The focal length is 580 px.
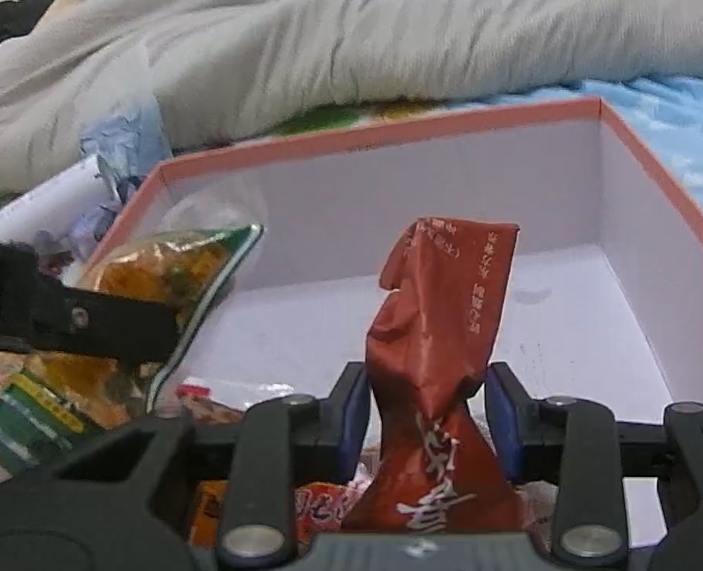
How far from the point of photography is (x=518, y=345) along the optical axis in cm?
34.8

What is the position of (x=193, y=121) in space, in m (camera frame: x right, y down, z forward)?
(-0.190, -0.189, 0.645)

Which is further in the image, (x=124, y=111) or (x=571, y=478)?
(x=124, y=111)

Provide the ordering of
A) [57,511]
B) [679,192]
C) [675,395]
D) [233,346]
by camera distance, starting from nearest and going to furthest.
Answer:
1. [57,511]
2. [679,192]
3. [675,395]
4. [233,346]

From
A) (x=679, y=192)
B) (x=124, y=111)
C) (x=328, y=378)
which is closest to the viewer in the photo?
(x=679, y=192)

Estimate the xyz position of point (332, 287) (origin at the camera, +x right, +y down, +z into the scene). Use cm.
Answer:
(-1.4, 0.1, 42.7)

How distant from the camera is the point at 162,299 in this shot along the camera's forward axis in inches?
7.30

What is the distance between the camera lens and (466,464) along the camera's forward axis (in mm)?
121

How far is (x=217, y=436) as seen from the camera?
0.092 meters

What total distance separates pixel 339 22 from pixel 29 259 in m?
0.606

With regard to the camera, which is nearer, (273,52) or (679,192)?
(679,192)

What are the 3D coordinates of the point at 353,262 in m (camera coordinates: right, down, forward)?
(0.001, -0.017, 0.422)

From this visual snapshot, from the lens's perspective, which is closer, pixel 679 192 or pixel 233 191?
pixel 679 192

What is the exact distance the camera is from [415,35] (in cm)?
61.9

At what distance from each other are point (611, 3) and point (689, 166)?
0.856 ft

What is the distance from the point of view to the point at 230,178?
15.23 inches

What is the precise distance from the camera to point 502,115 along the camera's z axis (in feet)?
1.144

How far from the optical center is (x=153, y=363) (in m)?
0.169

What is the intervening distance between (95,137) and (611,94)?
1.933 feet

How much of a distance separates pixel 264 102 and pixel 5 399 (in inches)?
21.81

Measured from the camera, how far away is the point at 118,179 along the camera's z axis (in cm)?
52.4

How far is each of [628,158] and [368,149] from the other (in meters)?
0.164

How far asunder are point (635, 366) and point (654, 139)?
0.957 ft
